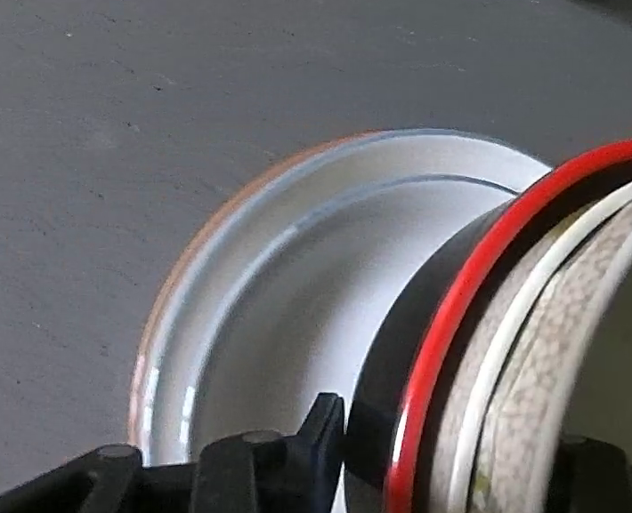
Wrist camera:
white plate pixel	column 280, row 300
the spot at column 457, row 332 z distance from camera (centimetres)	11.0
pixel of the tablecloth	Not in frame
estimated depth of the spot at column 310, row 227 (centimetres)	19.0
